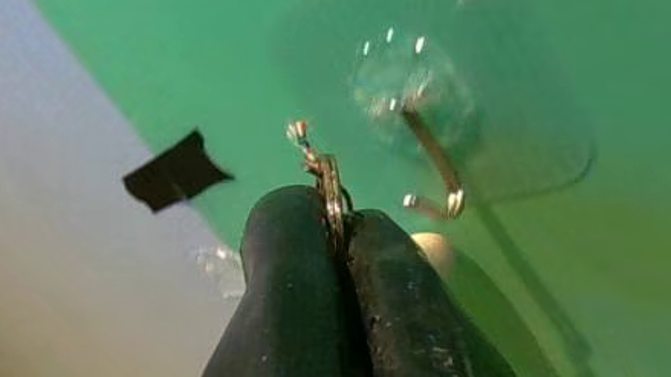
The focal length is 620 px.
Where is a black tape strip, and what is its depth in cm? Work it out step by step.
Position in the image: (184, 170)
Edge pixels: (160, 154), (189, 197)
Size in pixels = √((189 - 160)² + (197 - 154)²) = 52 px
Physical size ≈ 1.9 cm
Distance = focal length · physical size / size in pixels = 620 · 1.9 / 52 = 22.7 cm
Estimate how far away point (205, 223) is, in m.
0.24
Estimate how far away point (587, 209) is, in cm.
12.7
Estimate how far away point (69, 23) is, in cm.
21.1
